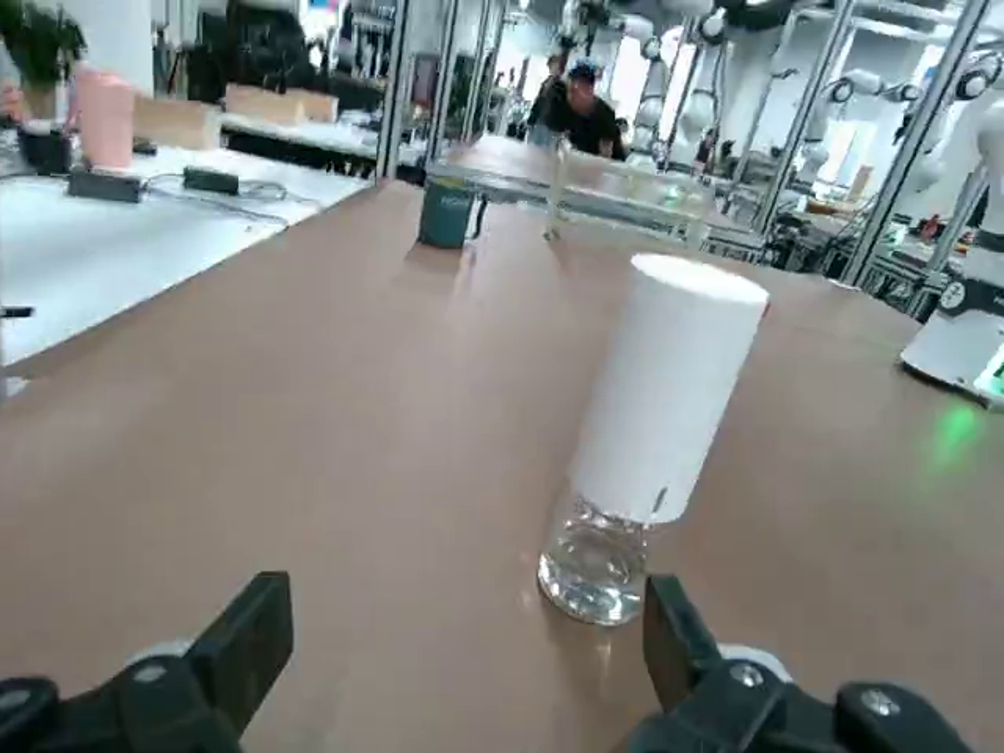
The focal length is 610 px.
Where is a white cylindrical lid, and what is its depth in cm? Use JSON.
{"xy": [692, 317], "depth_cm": 24.2}
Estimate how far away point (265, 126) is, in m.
2.077
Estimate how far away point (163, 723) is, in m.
0.080
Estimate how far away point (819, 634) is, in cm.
34.3
